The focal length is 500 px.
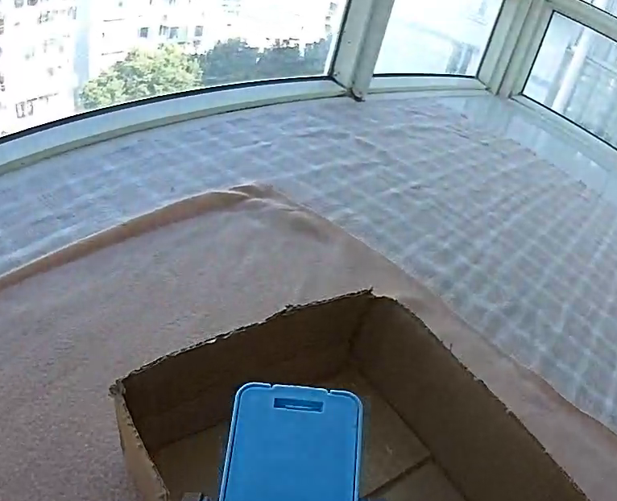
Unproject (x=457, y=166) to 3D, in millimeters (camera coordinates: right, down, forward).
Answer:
(221, -134, 716)

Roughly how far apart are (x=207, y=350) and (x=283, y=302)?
140 mm

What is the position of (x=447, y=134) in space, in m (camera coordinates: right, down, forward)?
(0.243, -0.216, 0.847)

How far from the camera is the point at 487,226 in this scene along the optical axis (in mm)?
572

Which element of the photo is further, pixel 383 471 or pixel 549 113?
pixel 549 113

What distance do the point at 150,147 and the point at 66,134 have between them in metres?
0.101

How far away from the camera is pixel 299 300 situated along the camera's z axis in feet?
1.220

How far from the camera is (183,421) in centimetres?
24.2

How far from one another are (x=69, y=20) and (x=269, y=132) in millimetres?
296

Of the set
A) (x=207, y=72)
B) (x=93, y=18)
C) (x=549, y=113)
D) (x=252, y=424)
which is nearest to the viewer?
(x=252, y=424)

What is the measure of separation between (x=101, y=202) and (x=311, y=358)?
0.888ft

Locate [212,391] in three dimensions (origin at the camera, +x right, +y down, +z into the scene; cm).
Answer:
(-5.0, 7.3, 24.7)

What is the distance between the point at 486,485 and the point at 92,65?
1.914ft

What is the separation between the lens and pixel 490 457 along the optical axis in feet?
0.799

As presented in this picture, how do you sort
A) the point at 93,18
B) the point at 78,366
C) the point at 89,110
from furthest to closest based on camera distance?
the point at 89,110
the point at 93,18
the point at 78,366

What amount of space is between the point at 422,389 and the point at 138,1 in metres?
0.540

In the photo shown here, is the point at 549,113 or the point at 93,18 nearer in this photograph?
the point at 93,18

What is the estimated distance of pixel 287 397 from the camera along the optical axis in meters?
0.132

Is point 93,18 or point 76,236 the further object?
point 93,18

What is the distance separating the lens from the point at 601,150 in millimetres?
1229

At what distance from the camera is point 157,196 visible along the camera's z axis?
46.4cm

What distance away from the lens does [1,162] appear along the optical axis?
454mm

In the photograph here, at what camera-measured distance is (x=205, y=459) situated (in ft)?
0.790
